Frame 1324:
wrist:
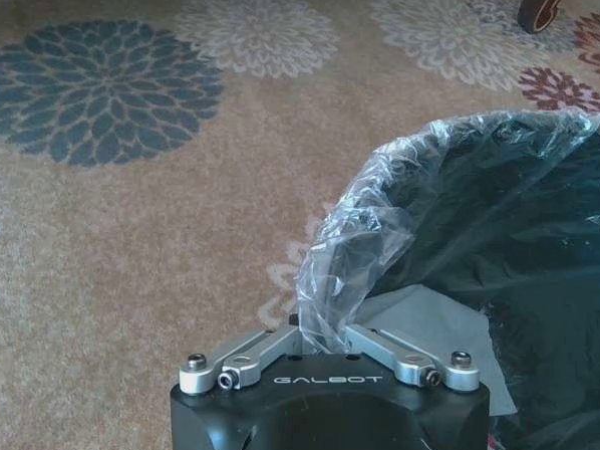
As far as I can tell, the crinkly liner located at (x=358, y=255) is 16.9 centimetres from the camera.
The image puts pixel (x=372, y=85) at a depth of 77.1 centimetres.
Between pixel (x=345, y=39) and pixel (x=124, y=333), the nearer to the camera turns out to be pixel (x=124, y=333).
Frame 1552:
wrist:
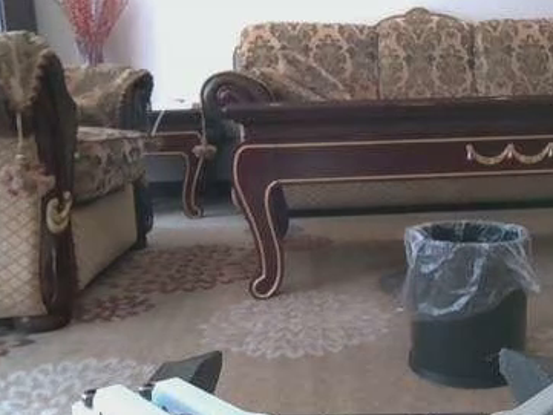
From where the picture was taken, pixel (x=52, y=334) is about 142.9 centimetres away.
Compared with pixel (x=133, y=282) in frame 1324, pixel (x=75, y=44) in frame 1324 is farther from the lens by 22.5 centimetres.
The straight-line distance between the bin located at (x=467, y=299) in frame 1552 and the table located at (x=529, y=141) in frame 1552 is 70.2 centimetres.
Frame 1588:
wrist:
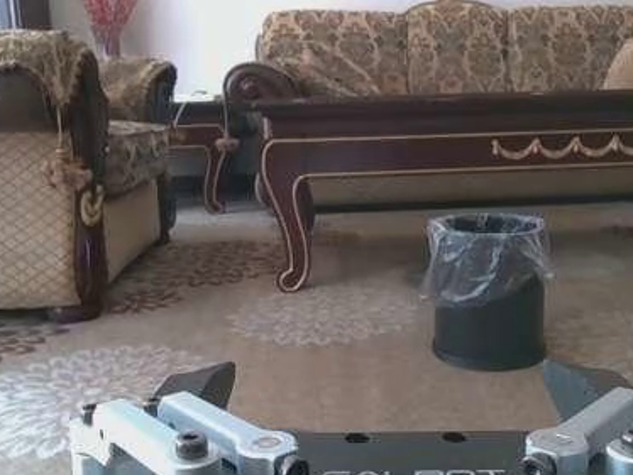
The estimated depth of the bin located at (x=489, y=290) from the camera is 120.7 centimetres.
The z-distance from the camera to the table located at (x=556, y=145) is 172.8 centimetres.
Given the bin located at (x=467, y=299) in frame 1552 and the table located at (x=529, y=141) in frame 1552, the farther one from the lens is the table.
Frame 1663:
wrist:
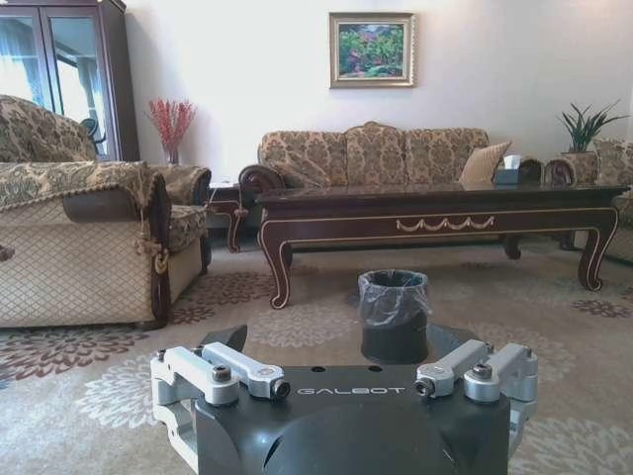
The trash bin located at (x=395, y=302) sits 121.0 centimetres from the camera.
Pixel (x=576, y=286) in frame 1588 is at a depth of 172.8 centimetres.
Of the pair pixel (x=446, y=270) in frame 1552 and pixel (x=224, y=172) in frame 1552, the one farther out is pixel (x=224, y=172) in frame 1552.
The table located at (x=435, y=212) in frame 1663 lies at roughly 175.2 centimetres from the camera.
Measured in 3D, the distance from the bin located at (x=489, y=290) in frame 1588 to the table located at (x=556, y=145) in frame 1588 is 69.8 centimetres.
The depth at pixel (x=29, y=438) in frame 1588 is 107.0 centimetres.
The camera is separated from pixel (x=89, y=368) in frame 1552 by 122.5 centimetres.
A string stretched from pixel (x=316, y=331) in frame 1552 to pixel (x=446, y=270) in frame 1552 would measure 42.3 centimetres.
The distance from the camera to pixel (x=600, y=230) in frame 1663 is 182.6 centimetres.
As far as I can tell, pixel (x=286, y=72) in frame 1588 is 290.4 centimetres from the camera.
